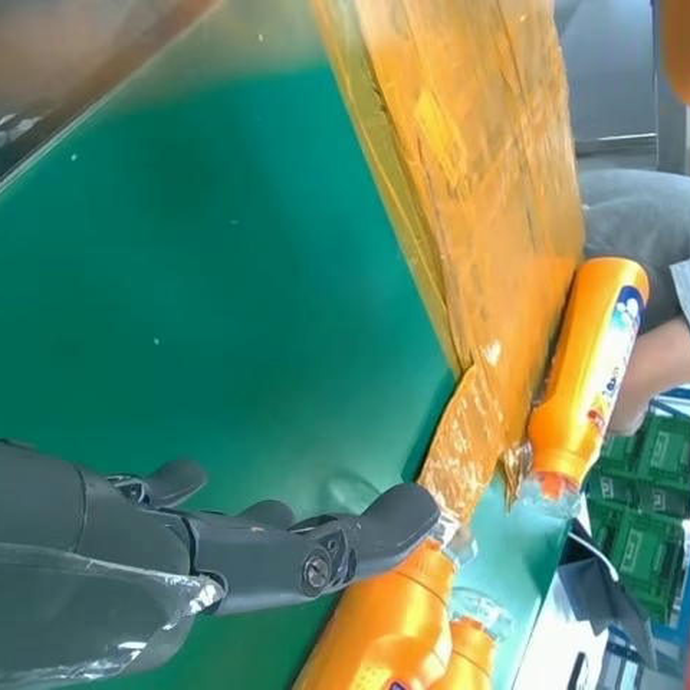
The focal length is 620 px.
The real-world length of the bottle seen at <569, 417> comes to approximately 279 millimetres.
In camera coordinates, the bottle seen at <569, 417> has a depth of 605 millimetres.
